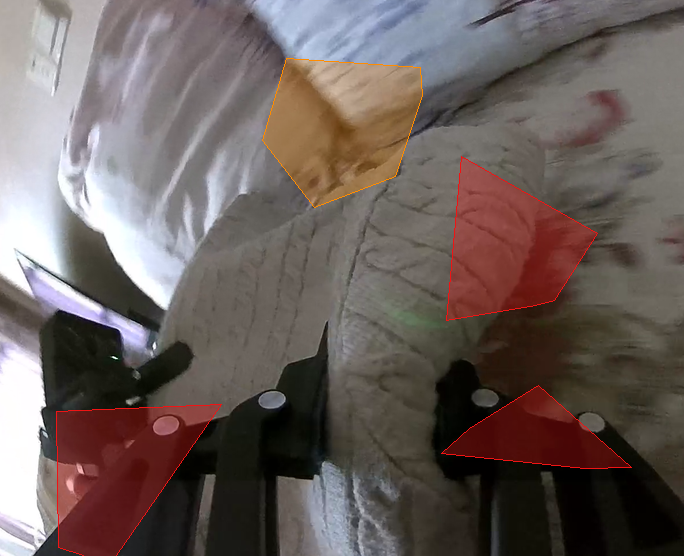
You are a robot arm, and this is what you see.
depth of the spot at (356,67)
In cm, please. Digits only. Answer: 22.0
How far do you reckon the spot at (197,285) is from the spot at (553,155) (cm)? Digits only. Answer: 22.9
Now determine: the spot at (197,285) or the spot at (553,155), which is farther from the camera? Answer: spot at (197,285)
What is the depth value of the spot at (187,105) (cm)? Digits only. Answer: 27.3
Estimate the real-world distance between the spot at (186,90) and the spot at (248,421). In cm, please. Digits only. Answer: 29.5
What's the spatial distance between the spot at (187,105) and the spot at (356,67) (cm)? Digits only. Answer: 16.1
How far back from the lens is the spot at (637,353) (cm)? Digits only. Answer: 9.6
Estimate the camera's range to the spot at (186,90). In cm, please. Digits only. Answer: 26.4
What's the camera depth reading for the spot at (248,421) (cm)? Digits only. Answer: 8.0
